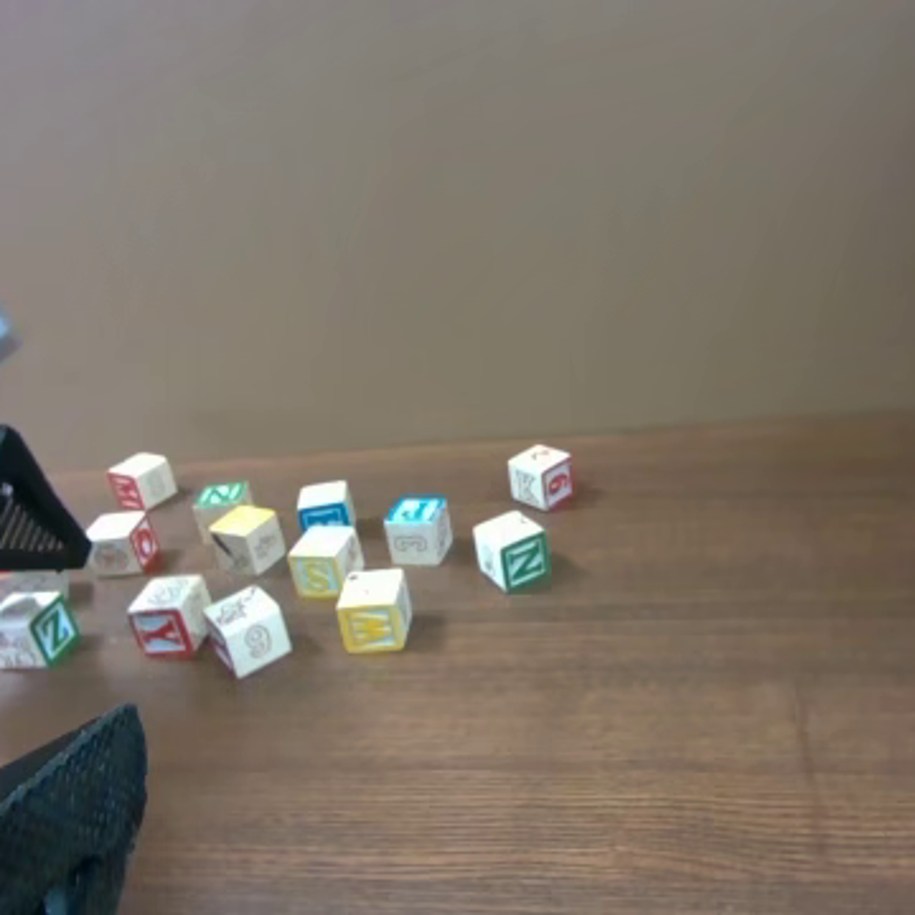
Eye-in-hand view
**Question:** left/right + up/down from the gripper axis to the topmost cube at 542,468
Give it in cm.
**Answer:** Left: 0.3 cm, down: 15.4 cm

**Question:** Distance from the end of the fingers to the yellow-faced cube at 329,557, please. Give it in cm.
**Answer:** Approximately 38.1 cm

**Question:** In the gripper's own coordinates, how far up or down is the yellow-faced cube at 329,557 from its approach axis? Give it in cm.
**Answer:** Down: 16.9 cm

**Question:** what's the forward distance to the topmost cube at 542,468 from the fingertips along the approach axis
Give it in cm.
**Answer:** Approximately 40.3 cm

